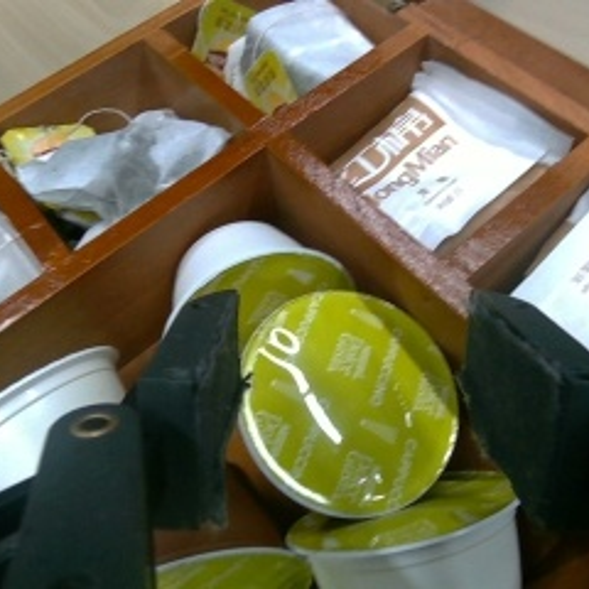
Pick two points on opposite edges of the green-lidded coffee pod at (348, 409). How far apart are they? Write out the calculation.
True size: about 5.1 cm
Edge pixels: (348, 290), (348, 516)
Apparent size = 516 - 290 = 226 px
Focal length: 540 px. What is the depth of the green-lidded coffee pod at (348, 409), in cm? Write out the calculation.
Distance = focal length * true size / apparent size = 540 * 5.1 / 226 = 12.2 cm
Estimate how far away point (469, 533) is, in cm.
9.8
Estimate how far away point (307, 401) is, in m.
0.119
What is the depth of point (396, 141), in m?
0.160
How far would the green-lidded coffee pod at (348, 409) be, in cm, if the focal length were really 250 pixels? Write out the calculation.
Distance = focal length * true size / apparent size = 250 * 5.1 / 226 = 5.6 cm
